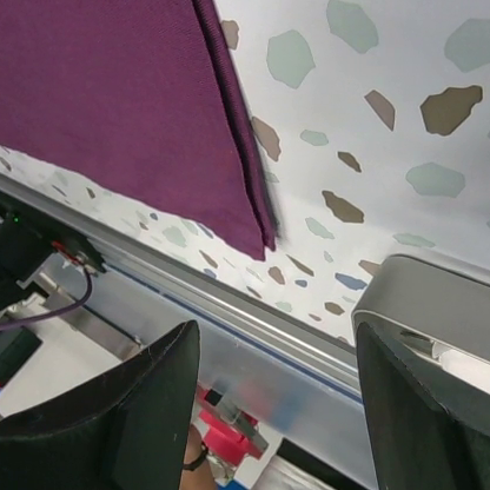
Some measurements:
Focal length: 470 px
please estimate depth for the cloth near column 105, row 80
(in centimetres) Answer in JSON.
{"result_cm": 20.2}
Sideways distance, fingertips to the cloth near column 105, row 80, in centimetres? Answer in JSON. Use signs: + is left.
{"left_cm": 7.6}
